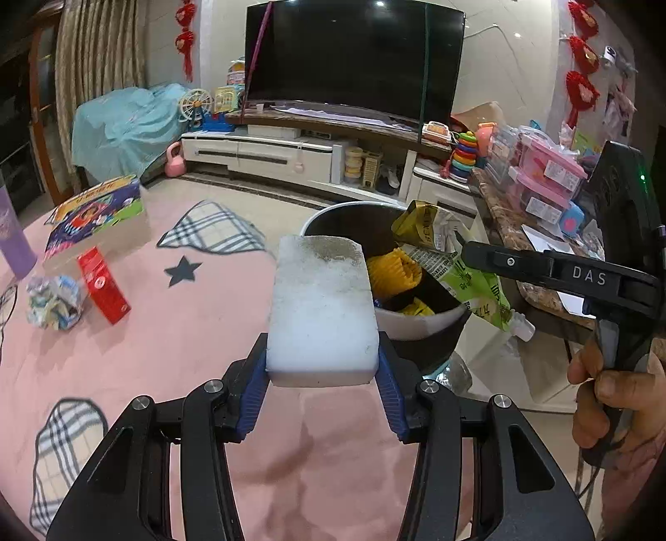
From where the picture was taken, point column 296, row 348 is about 9.8 cm away.
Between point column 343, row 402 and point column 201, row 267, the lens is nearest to point column 343, row 402.
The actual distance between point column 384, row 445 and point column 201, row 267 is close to 24.5 cm.
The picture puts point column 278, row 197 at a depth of 137.7 cm.
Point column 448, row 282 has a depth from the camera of 17.8 cm.
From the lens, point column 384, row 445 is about 14.6 cm away.
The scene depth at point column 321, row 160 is 121.1 cm.
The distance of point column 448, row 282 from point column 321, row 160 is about 119.0 cm.
